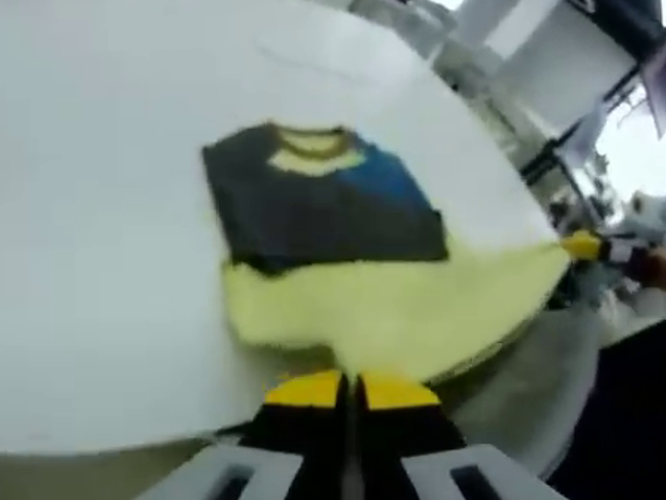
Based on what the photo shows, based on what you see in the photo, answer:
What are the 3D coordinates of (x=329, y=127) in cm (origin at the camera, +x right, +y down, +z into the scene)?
(-0.7, -19.8, 48.5)

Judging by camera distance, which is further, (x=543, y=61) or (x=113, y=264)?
(x=543, y=61)

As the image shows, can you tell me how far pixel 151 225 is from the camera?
0.270 metres

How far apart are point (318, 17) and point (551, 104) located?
4.641 metres

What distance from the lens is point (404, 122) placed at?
63.6cm

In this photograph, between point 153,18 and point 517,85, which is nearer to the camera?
point 153,18

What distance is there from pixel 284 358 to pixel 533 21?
16.834ft

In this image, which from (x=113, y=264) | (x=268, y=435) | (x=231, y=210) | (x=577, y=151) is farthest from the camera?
(x=577, y=151)

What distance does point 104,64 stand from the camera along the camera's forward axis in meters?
0.331

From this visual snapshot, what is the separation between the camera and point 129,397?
0.615ft

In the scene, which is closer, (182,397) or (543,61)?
(182,397)

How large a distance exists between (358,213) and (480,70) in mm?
3634

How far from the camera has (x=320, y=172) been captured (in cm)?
41.0

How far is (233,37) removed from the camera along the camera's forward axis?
0.522m

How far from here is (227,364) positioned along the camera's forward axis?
241mm

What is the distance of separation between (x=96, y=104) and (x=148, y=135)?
0.353 feet

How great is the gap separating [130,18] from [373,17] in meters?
2.437

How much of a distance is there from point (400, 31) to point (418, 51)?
0.241m

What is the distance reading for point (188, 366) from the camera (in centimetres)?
22.5

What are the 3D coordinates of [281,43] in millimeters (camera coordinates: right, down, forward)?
(-121, -463, 594)

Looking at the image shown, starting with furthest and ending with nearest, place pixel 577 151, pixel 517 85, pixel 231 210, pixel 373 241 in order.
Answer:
pixel 517 85 > pixel 577 151 > pixel 373 241 > pixel 231 210

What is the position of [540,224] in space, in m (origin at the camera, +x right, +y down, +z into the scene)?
(0.571, -0.068, 0.729)

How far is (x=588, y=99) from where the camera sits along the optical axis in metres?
3.096
